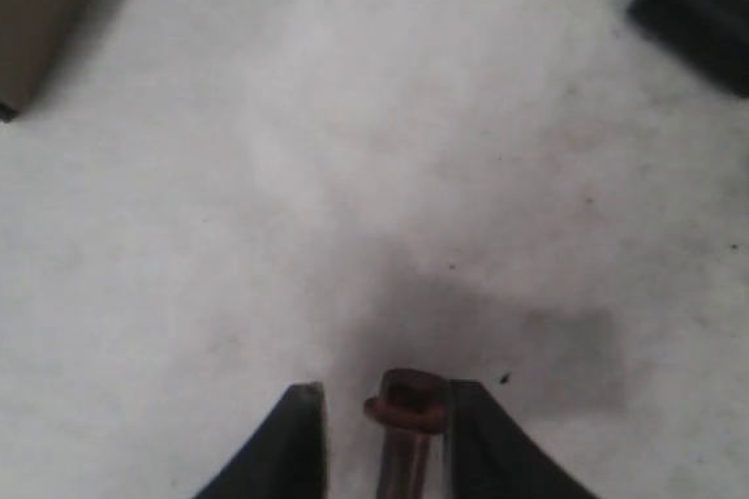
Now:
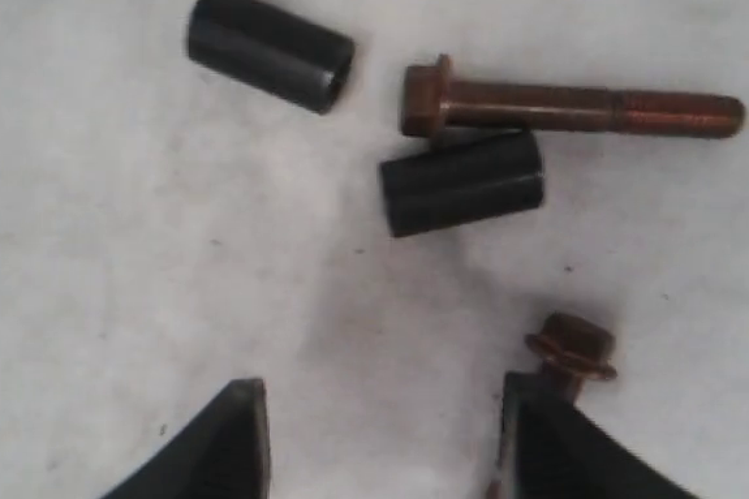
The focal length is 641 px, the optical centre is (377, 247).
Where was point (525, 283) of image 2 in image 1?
out of view
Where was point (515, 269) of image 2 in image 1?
out of view
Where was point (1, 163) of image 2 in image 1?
[482, 67]
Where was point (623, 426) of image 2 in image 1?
out of view
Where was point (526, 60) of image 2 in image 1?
out of view
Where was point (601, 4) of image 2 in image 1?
out of view
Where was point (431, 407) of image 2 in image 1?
out of view
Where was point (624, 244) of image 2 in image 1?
out of view
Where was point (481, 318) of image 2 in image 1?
out of view
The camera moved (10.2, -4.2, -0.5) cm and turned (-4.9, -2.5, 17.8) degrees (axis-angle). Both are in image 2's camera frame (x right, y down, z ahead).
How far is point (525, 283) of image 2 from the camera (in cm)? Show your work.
Match in image 1: out of view, so can't triangulate
Estimated depth ~ 14.8 cm
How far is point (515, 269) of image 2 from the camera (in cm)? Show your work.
Match in image 1: out of view, so can't triangulate
Estimated depth ~ 14.8 cm
